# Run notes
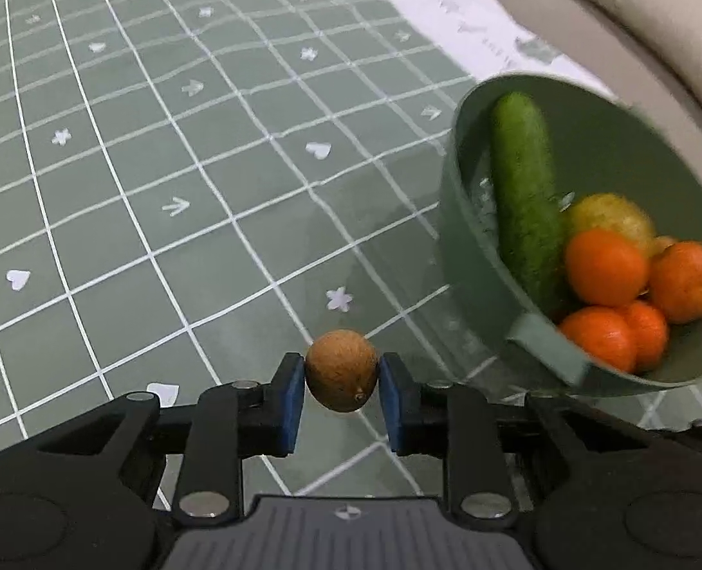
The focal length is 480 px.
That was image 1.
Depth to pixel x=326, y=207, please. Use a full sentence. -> The distance from the camera to pixel x=326, y=207 is 0.274 m.
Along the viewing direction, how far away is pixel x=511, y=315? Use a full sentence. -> The distance from the camera to pixel x=511, y=315 is 0.184 m.
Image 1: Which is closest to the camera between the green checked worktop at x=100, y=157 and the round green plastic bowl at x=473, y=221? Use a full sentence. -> For the green checked worktop at x=100, y=157 versus the round green plastic bowl at x=473, y=221, closer to the camera is the round green plastic bowl.
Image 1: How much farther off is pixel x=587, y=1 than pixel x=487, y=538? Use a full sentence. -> Taking pixel x=487, y=538 as the reference, pixel x=587, y=1 is farther away by 0.465 m.
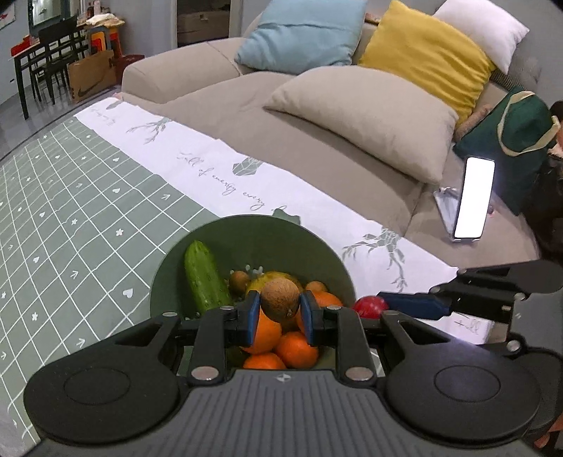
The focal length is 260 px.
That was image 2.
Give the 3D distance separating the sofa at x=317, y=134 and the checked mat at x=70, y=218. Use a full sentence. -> The distance from the sofa at x=317, y=134 to the checked mat at x=70, y=218 is 0.526 m.
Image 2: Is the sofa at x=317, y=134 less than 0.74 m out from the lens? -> Yes.
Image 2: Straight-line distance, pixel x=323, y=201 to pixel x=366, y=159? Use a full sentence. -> Pixel x=366, y=159 lies at a distance from pixel x=323, y=201 of about 0.174 m.
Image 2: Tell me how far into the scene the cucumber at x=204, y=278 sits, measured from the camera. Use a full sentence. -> The z-distance from the camera to the cucumber at x=204, y=278 is 0.244 m.
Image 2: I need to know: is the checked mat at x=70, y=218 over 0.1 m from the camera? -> Yes.
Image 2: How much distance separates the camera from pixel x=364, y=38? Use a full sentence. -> Seen from the camera, pixel x=364, y=38 lies at a depth of 0.731 m.
